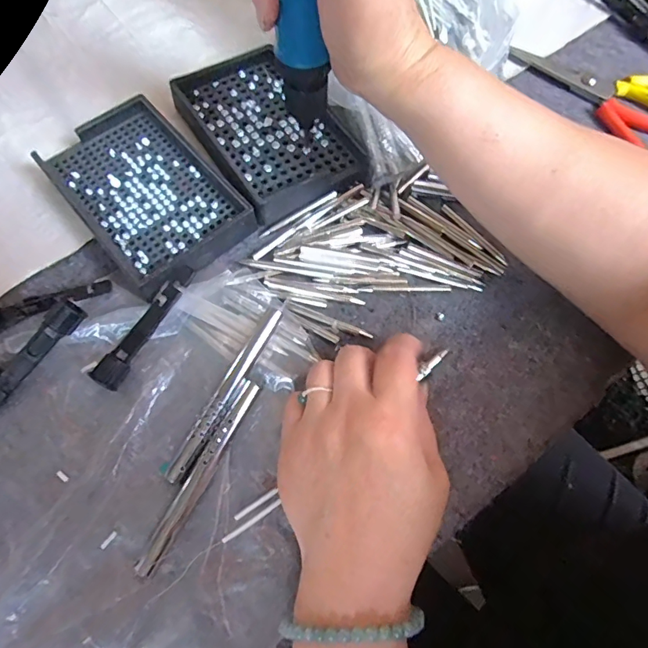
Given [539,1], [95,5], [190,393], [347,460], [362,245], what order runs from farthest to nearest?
[539,1], [95,5], [362,245], [190,393], [347,460]

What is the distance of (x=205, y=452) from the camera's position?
0.809 feet

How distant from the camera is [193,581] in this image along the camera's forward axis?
22.8 cm

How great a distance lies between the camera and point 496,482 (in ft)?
0.833

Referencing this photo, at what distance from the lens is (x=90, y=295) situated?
28.0 cm

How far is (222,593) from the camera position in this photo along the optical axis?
0.226m

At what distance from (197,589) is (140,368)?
125mm

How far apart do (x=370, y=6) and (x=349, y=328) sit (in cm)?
16.5

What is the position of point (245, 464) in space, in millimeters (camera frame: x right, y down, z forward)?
(-44, 80, 253)

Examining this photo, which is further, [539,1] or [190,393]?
[539,1]

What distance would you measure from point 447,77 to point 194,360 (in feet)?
0.677

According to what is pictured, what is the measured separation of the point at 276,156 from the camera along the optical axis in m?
0.319

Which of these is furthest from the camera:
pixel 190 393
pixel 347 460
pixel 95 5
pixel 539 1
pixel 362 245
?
pixel 539 1

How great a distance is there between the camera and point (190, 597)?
0.739 ft

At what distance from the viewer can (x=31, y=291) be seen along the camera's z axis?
0.947 feet

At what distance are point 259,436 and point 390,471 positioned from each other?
0.088m

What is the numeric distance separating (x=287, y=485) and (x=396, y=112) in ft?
0.653

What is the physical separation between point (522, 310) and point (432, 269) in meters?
0.065

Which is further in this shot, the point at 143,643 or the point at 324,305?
the point at 324,305

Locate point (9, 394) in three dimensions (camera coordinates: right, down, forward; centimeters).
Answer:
(-18.1, 4.1, 25.7)

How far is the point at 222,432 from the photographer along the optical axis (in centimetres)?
25.1

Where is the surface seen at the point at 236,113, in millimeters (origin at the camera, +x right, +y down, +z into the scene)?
(-66, -157, 334)

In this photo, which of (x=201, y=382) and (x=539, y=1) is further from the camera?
(x=539, y=1)
